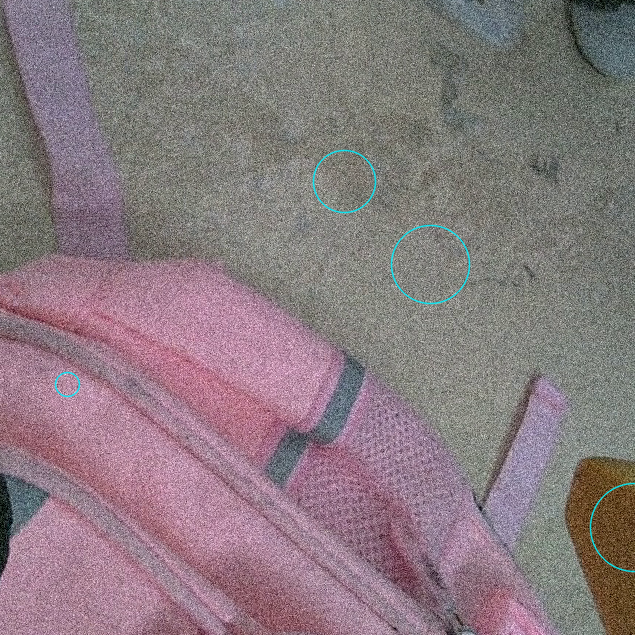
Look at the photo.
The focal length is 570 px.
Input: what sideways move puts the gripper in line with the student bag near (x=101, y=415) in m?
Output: left by 0.045
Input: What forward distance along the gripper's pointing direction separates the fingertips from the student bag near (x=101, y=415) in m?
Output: 0.047
